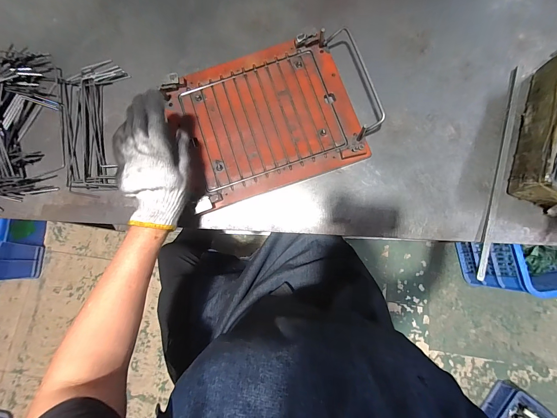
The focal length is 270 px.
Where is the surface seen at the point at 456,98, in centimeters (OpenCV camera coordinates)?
(30.0, -18.6, 45.6)

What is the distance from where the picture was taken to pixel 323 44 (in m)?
0.46

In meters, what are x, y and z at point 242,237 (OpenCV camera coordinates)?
(-0.155, 0.121, 1.147)

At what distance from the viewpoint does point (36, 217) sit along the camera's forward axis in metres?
0.47

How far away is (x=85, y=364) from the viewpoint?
27.1 cm

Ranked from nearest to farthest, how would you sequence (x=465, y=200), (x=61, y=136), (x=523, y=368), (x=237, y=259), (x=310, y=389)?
1. (x=310, y=389)
2. (x=465, y=200)
3. (x=61, y=136)
4. (x=237, y=259)
5. (x=523, y=368)

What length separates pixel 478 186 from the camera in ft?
1.42

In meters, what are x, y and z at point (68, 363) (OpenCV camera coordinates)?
(-0.208, 0.153, 0.268)

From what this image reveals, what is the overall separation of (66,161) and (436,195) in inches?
24.75

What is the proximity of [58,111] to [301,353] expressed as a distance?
22.37 inches

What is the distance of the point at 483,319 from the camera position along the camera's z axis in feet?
3.39

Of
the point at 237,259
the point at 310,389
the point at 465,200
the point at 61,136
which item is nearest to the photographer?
the point at 310,389

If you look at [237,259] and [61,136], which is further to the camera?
[237,259]

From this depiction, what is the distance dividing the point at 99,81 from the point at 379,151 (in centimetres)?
50.9

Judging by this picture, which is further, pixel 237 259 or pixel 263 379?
pixel 237 259

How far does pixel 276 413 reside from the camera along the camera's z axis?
0.655ft

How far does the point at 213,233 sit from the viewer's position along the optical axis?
43.90 inches

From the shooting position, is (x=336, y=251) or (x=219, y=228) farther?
(x=336, y=251)

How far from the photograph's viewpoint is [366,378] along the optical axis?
22.1cm

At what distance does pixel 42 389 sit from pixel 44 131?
431 millimetres

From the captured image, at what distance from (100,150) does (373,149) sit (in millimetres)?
469

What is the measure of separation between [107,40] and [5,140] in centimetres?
25.3

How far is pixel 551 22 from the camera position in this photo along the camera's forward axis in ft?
1.53
